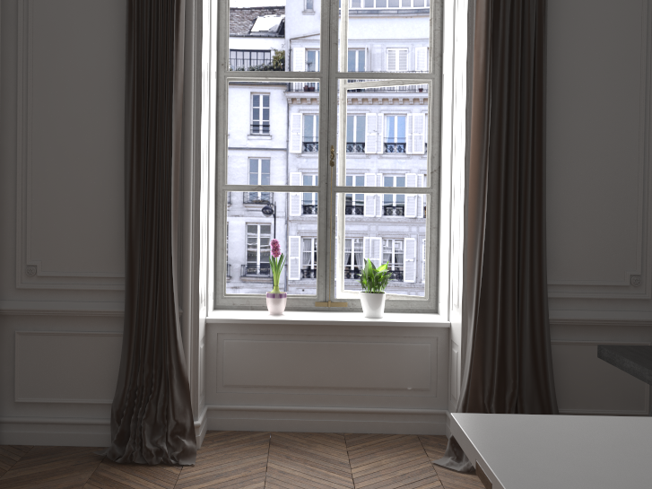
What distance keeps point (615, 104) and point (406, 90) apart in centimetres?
362

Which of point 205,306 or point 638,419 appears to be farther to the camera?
point 205,306

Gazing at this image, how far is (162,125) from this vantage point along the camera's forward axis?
14.1ft

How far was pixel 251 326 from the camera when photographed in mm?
4840

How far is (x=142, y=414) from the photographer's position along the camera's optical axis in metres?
4.32

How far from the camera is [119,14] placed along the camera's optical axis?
4.36m

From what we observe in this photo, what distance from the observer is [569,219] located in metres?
4.52

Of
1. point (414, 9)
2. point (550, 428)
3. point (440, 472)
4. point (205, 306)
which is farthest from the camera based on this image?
point (414, 9)

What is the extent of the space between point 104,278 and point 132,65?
3.96 feet

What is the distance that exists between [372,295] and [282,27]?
3.94 metres

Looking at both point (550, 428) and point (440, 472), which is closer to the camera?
point (550, 428)

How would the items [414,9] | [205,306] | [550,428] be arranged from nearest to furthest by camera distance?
[550,428] < [205,306] < [414,9]

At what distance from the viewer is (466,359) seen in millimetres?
4437

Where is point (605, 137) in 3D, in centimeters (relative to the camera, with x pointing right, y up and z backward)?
(156, 60, -450)

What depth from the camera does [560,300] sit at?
454 centimetres

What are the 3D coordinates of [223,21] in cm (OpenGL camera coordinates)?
(-66, 144, -503)

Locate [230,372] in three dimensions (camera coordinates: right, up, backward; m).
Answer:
(-0.58, -0.78, -4.85)

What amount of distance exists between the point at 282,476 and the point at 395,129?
182 inches

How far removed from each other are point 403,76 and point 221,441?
2526mm

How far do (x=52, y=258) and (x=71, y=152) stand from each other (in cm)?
62

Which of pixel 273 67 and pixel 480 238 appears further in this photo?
pixel 273 67

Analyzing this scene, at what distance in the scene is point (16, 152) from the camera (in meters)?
4.37

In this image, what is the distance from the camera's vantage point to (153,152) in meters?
4.35
